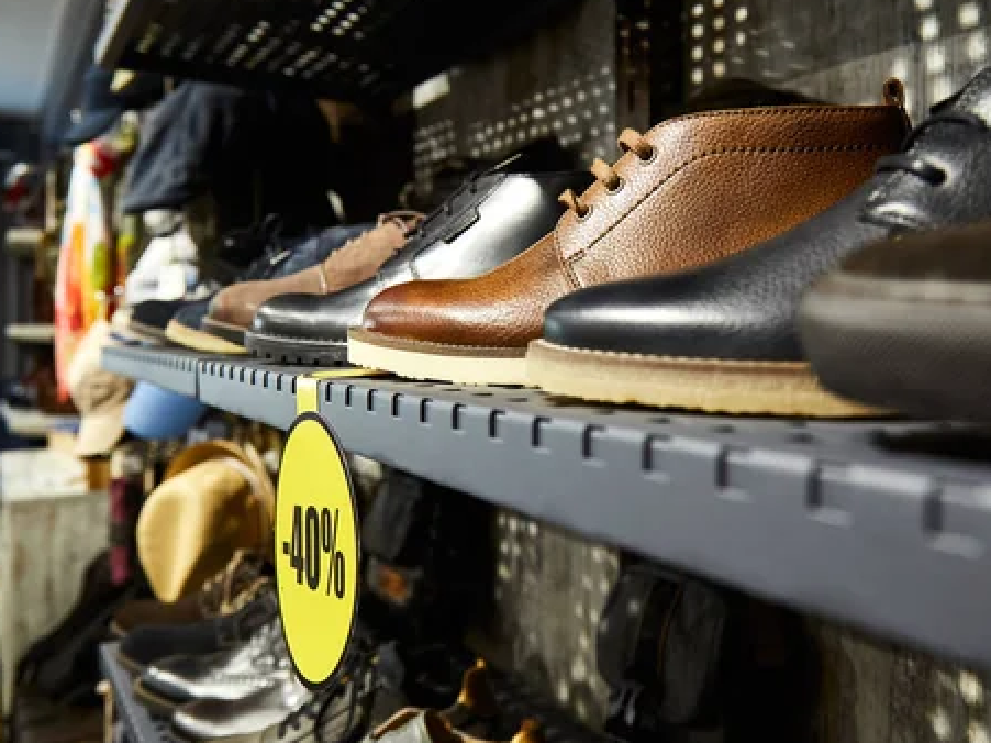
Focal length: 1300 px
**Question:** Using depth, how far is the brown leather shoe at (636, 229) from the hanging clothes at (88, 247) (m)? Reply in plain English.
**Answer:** The brown leather shoe at (636, 229) and the hanging clothes at (88, 247) are 1.701 m apart.

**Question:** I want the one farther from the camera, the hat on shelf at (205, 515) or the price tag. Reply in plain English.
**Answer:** From the camera's viewpoint, the farther of the hat on shelf at (205, 515) and the price tag is the hat on shelf.

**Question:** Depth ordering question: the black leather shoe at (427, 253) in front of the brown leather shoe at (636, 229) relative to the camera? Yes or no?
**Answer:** No.

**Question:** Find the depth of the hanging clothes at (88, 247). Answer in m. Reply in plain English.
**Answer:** Measured from the camera, the hanging clothes at (88, 247) is 2.110 m away.

